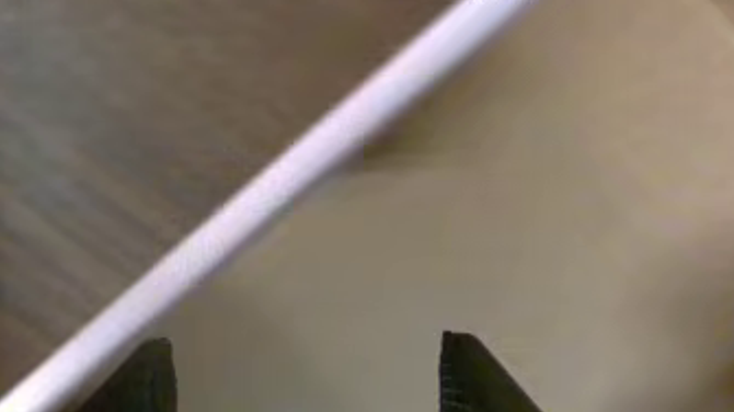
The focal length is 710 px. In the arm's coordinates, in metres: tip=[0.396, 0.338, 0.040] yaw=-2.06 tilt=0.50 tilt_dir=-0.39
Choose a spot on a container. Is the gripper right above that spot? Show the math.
Container: pixel (581, 229)
Spot straight below the gripper: (301, 305)
Gap right in the picture ≈ 0.055 m
Gap up in the picture ≈ 0.016 m
Picture right, in the arm's axes = (cos(yaw), sin(yaw)) = (cos(-2.06), sin(-2.06)) = (-0.470, -0.883)
Picture up, in the arm's axes = (-sin(yaw), cos(yaw)) = (0.883, -0.470)
Move = gap right * picture right + gap up * picture up = 0.055 * (-0.470, -0.883) + 0.016 * (0.883, -0.470) = (-0.012, -0.056) m
Goal = tip + move = (0.396, 0.338) + (-0.012, -0.056) = (0.384, 0.282) m
Length of the move = sqrt((-0.012)^2 + (-0.056)^2) = 0.057 m
Lined up (within 0.02 m)? 0.057 >= 0.02, so no
